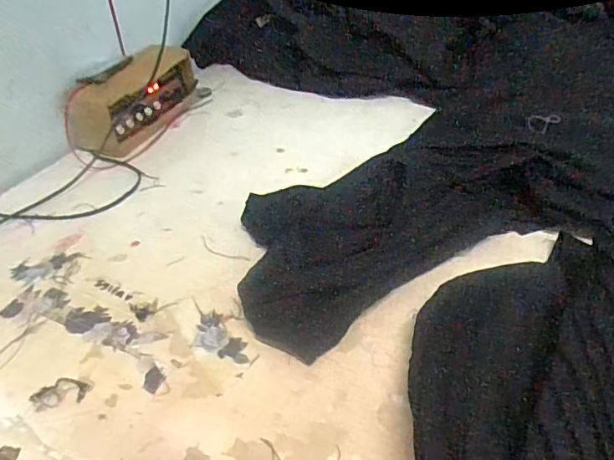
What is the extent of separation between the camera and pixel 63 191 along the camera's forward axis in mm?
577

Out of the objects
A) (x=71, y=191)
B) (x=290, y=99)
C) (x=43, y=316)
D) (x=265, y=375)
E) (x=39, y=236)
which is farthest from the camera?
(x=290, y=99)

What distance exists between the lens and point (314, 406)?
0.355m

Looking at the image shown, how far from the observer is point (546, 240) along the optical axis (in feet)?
1.547

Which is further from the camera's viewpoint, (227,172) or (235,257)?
(227,172)

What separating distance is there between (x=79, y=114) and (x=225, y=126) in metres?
0.183

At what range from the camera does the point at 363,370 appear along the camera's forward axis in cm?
37.7

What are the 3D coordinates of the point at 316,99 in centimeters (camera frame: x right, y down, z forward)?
(1.5, -19.9, 74.6)

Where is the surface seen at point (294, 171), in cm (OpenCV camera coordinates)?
(-1.5, -7.0, 58.7)

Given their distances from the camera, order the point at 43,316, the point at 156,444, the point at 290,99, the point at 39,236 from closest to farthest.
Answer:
the point at 156,444 → the point at 43,316 → the point at 39,236 → the point at 290,99

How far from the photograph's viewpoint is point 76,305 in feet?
1.473

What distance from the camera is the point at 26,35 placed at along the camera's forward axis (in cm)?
55.6

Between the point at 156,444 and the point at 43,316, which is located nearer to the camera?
the point at 156,444

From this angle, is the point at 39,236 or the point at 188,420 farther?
the point at 39,236

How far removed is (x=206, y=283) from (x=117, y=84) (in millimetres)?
315

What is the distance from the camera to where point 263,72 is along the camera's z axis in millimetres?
796

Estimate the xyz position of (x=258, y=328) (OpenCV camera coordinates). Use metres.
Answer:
(-0.040, 0.082, 0.407)

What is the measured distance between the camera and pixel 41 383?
383 millimetres

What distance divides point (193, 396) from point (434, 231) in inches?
10.01

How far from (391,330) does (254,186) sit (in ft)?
0.809

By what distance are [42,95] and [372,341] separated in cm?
50.2

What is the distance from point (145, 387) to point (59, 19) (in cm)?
45.8

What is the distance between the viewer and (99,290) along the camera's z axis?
46.1 centimetres
